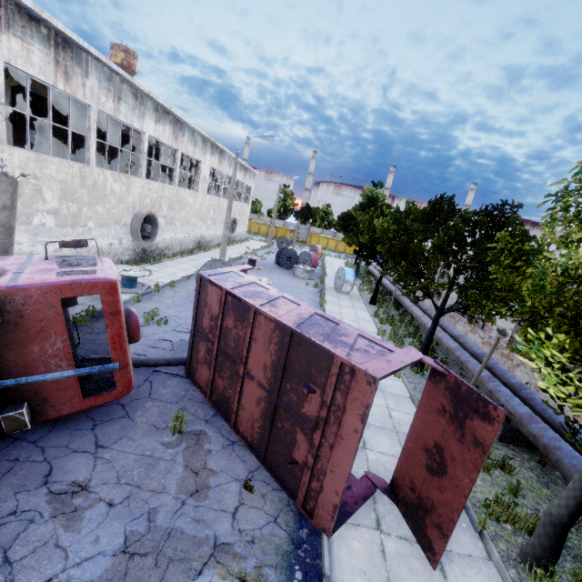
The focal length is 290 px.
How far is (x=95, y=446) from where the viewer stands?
572cm

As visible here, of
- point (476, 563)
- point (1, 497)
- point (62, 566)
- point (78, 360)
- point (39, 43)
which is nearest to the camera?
point (62, 566)

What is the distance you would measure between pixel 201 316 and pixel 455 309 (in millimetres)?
9211

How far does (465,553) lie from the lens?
5.17 meters

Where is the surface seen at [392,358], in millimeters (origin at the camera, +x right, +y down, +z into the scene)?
(1685, 1126, 4836)

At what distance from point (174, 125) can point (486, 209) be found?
19.8 metres

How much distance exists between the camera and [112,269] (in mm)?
6102

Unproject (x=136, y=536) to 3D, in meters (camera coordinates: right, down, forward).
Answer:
(-2.33, 3.71, 4.39)

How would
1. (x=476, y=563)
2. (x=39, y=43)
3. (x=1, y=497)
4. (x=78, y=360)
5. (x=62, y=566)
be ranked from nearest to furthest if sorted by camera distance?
(x=62, y=566), (x=1, y=497), (x=476, y=563), (x=78, y=360), (x=39, y=43)

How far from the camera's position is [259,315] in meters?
5.99

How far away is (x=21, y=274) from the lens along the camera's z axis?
17.4ft

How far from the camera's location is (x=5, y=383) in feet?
15.1

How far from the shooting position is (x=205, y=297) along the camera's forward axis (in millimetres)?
7594

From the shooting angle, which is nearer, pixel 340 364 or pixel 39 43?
pixel 340 364

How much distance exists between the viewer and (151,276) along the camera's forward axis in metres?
17.2

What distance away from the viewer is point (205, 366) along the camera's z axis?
7.67m

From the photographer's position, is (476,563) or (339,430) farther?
(476,563)

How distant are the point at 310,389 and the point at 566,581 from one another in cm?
562

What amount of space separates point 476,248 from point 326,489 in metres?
7.54

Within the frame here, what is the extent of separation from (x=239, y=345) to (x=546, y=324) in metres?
5.77

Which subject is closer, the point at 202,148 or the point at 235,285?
the point at 235,285

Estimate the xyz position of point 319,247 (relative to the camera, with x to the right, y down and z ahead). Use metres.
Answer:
(3.82, -5.77, 38.84)

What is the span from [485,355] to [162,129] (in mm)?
21879
